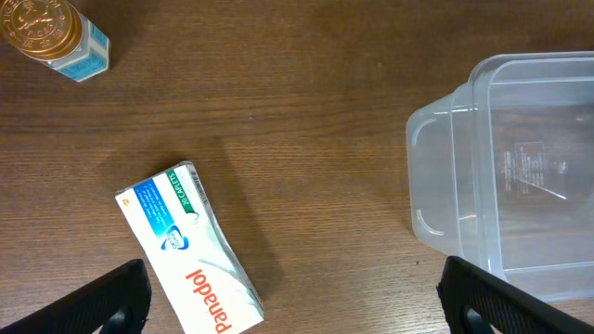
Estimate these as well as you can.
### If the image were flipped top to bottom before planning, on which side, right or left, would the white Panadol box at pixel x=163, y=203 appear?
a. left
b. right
a. left

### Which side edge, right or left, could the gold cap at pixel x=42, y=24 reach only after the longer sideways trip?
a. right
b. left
a. right

